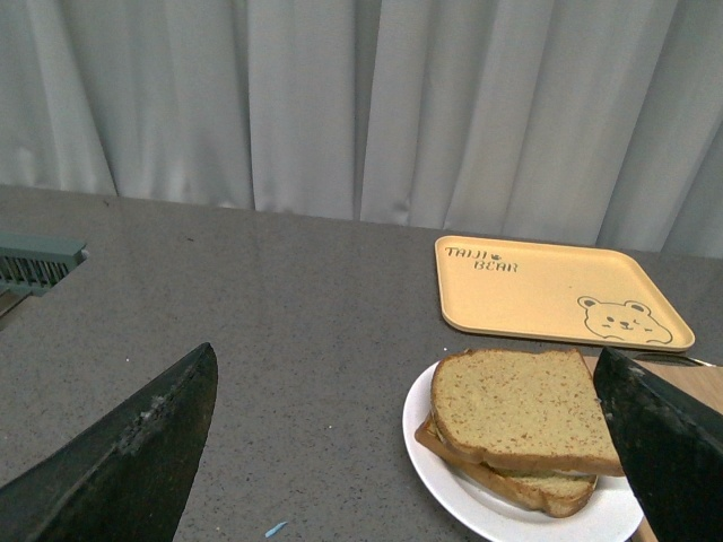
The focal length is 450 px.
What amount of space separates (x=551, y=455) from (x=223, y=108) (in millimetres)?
641

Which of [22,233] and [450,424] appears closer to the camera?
[450,424]

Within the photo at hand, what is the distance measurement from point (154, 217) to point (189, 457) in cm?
74.4

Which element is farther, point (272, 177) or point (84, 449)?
point (272, 177)

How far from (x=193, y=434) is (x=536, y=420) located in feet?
1.051

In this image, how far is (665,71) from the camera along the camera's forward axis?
61.8 cm

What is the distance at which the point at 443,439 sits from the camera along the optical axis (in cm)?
34.5

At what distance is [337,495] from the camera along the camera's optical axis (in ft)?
1.169

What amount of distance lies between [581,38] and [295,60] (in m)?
0.384

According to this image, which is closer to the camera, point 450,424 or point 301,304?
point 450,424

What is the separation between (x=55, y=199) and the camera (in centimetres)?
78.5

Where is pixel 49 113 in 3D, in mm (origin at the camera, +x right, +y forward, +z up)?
(-509, 729, 268)

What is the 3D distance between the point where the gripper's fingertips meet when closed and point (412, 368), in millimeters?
392

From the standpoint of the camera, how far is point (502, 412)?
353 millimetres

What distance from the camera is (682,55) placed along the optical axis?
60.3 centimetres

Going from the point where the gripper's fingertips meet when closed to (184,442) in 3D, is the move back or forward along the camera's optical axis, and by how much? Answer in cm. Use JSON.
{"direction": "back", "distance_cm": 1.8}

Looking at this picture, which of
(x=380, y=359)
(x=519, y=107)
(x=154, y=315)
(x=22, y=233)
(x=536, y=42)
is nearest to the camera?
(x=380, y=359)

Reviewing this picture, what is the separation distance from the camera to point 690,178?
0.677m

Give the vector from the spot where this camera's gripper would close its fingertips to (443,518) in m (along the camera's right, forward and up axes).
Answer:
(0.053, 0.243, -0.167)

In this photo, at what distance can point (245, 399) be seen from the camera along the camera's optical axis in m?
0.433

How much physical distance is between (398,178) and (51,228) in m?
0.549

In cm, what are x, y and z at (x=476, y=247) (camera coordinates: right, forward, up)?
(18.4, 72.0, 4.7)

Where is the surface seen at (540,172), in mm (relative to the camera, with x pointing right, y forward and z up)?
(275, 689, 161)

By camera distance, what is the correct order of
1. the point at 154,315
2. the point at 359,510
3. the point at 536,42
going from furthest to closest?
the point at 536,42 → the point at 154,315 → the point at 359,510

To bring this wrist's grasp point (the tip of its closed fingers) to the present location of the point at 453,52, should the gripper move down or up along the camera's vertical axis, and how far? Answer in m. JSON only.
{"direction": "up", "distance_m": 0.327}

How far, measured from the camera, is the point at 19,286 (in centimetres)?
67.7

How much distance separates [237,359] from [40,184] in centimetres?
62.9
